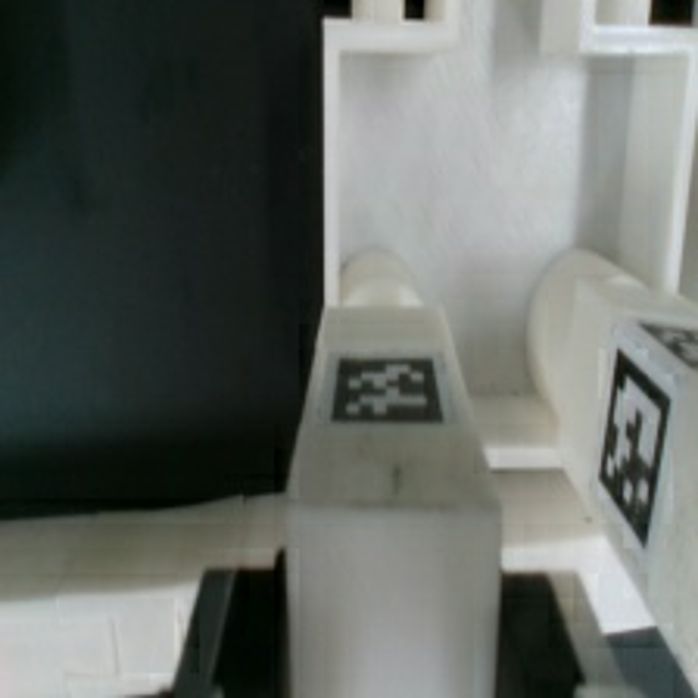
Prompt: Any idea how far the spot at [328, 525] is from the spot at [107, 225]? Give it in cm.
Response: It comes to 12.0 cm.

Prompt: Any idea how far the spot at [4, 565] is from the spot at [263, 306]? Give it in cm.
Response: It comes to 9.1 cm.

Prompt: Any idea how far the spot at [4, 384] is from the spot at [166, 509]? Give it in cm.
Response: It comes to 5.6 cm.

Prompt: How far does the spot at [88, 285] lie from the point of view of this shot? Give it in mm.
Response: Close to 158 mm.

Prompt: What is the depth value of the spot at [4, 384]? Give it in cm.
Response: 16.2 cm, roughly.

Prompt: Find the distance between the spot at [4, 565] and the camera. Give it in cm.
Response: Its depth is about 15.2 cm.

